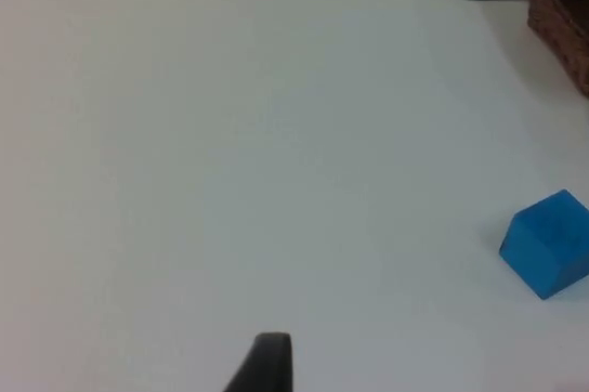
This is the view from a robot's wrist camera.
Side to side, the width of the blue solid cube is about 7 centimeters.
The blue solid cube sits 46 centimeters from the camera.
